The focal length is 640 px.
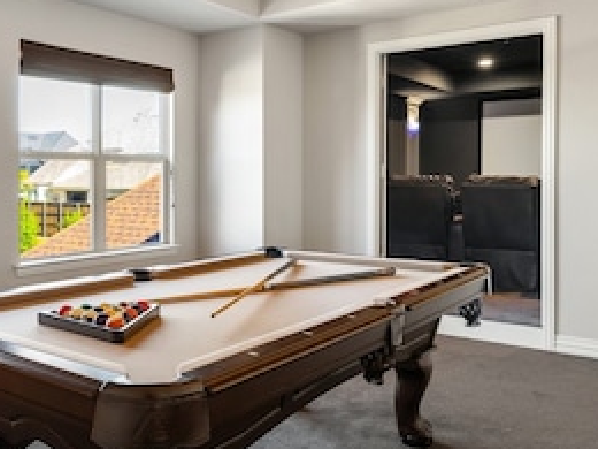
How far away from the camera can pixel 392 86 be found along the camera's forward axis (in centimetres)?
533

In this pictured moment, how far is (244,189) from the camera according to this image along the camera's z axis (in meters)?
5.01

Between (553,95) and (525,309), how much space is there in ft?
5.21

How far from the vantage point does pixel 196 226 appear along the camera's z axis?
5248mm

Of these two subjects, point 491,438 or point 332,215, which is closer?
point 491,438

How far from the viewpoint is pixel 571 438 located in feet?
10.1

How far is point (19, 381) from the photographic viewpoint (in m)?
1.36

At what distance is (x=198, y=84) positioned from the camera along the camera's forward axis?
5221mm

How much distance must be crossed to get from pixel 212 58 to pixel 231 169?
95 cm

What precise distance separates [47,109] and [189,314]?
2591mm

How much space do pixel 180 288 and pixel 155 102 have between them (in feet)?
9.19

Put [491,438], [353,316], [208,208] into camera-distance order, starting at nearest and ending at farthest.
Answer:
[353,316]
[491,438]
[208,208]

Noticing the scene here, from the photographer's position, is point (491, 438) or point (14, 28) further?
point (14, 28)

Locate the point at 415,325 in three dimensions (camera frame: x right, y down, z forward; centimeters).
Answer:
(40, 36, 244)

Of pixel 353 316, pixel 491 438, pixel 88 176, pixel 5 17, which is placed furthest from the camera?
pixel 88 176

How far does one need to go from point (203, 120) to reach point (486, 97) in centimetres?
226

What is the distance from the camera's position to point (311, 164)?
5436mm

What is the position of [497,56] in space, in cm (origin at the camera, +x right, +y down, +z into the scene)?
(148, -130, 507)

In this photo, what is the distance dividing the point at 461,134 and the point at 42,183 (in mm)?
3300

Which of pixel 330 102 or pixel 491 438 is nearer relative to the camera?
pixel 491 438

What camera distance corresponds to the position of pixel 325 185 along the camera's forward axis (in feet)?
17.7

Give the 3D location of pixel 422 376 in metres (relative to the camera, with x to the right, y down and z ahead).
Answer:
(0.50, 0.64, 2.87)

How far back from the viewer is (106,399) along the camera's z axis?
1213mm
